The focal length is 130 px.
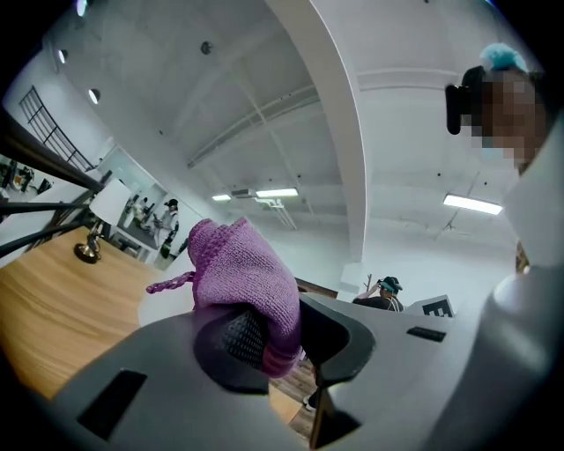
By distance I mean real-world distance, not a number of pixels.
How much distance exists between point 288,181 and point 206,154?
9.175 feet

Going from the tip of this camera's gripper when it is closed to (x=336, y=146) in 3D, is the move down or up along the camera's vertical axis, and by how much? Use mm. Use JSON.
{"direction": "up", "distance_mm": 699}

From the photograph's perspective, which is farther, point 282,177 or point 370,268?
point 282,177

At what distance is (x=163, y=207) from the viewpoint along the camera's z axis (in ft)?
15.666

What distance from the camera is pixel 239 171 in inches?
156.12

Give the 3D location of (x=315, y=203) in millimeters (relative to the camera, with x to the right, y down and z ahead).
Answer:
(918, -633, 3522)

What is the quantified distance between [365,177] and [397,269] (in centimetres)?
255.3

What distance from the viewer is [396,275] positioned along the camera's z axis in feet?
7.334

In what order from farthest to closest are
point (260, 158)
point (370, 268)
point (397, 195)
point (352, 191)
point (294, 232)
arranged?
point (294, 232) > point (260, 158) > point (370, 268) > point (397, 195) > point (352, 191)

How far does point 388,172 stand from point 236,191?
12.674ft

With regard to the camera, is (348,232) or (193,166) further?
(193,166)

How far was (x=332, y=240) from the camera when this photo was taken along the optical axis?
3.473 m

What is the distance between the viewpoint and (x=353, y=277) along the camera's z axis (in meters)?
2.523

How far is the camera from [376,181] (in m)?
2.238

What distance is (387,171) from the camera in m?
1.978

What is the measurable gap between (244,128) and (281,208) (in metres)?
2.147

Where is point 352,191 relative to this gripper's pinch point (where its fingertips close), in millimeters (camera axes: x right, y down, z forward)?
(719, -415, 1122)

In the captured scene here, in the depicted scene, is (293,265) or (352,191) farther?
(293,265)

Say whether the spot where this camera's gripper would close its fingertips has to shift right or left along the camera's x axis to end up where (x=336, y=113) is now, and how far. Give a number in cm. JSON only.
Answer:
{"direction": "right", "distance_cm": 36.5}

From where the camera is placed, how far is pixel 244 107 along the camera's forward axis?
2.150 meters

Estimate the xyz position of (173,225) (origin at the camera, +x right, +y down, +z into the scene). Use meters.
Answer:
(-2.226, -0.025, 2.306)

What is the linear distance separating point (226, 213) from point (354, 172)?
6.653 m

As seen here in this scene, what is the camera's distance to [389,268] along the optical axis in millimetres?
2380

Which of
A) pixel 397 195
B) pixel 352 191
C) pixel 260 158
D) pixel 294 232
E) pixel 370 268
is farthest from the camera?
pixel 294 232

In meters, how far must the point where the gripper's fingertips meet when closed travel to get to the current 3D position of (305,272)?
3.480

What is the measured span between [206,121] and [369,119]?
370.8cm

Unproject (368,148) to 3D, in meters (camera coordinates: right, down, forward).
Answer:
(1.499, -1.353, 1.844)
